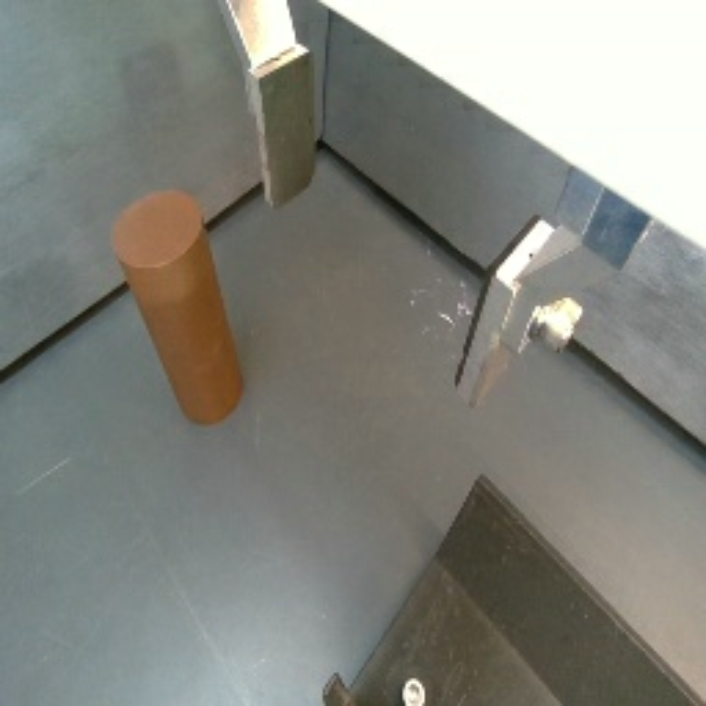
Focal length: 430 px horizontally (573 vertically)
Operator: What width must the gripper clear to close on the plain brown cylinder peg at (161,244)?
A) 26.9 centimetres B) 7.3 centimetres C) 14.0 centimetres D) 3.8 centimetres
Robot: D
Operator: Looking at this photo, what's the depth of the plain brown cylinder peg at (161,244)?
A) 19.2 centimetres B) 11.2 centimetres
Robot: A
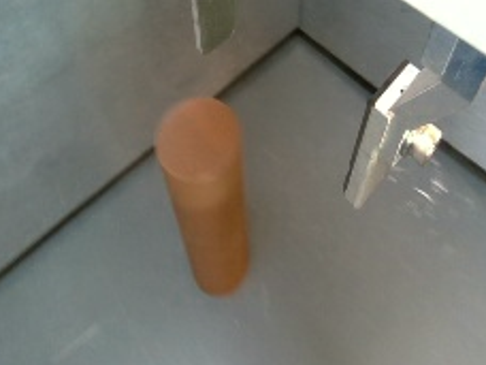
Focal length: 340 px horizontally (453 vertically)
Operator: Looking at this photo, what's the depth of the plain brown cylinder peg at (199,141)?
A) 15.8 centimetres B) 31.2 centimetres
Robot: A
